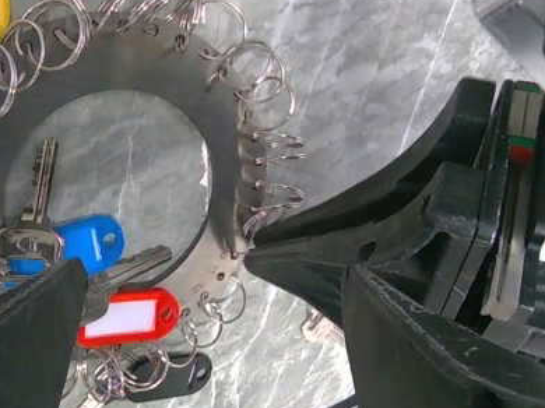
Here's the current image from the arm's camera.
(1) If the image is split into two equal columns numbered 0 and 1 from the left, which holds the red key at column 141, row 315, column 1 or column 0?
Solution: column 0
(2) If the red key at column 141, row 315 were slid sideways to the farther side edge of the photo, which edge would it reach, left or right?
Solution: right
